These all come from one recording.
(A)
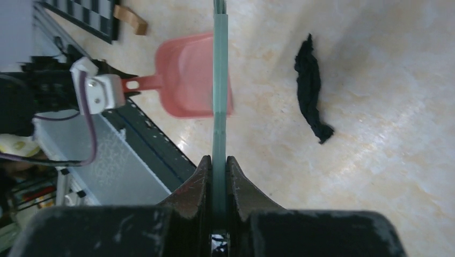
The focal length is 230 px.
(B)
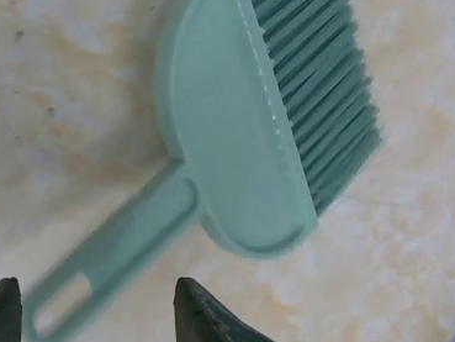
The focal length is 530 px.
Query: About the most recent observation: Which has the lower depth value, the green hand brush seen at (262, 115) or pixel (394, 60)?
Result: The green hand brush seen at (262, 115)
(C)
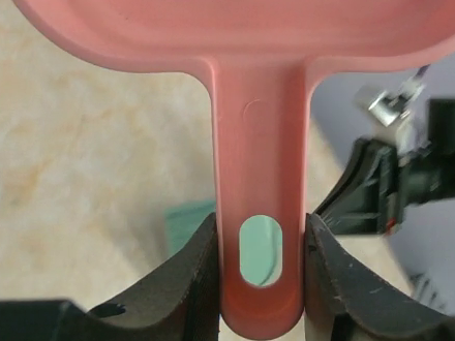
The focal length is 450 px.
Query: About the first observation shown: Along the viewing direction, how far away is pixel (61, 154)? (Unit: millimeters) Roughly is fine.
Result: 887 millimeters
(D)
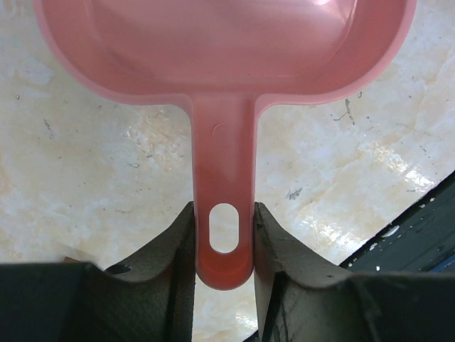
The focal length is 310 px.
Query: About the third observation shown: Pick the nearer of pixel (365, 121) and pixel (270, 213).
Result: Pixel (270, 213)
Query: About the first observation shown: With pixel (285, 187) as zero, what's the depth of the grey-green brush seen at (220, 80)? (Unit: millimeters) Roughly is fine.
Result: -239 millimeters
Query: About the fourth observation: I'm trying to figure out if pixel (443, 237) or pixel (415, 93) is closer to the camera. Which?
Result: Pixel (415, 93)
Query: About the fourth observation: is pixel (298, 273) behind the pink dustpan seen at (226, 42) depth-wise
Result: No
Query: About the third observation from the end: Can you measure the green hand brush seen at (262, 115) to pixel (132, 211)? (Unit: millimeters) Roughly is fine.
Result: 69 millimeters
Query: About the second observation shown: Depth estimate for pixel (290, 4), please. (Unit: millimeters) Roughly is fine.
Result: 235 millimeters
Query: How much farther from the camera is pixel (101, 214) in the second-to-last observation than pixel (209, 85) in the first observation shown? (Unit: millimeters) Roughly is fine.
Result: 66 millimeters
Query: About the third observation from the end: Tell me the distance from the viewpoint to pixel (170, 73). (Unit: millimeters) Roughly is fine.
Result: 207 millimeters
